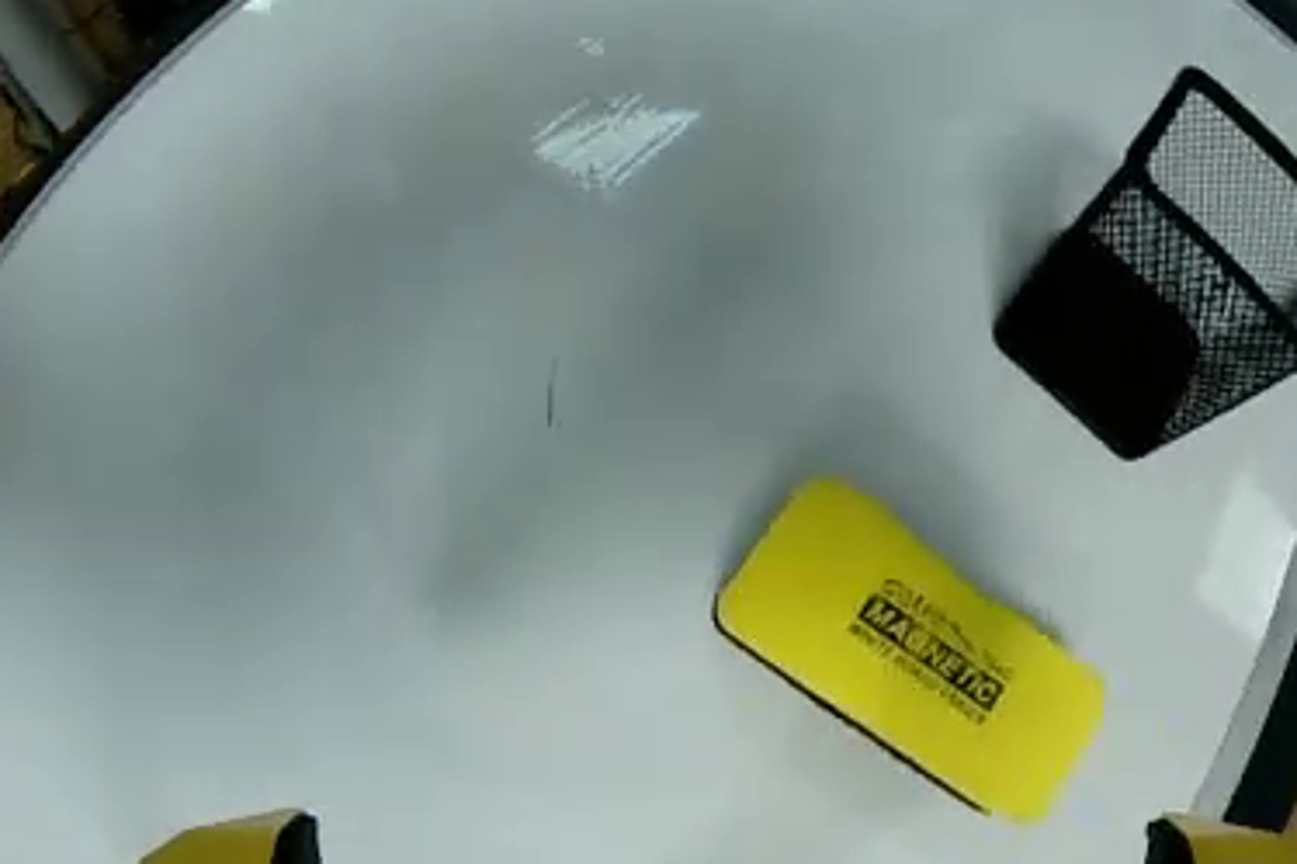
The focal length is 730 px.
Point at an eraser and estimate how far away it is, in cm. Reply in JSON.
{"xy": [913, 647], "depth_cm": 18.4}
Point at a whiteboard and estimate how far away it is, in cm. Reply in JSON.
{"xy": [303, 359], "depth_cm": 21.4}
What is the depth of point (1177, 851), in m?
0.075
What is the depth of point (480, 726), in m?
0.195
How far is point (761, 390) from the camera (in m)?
0.225
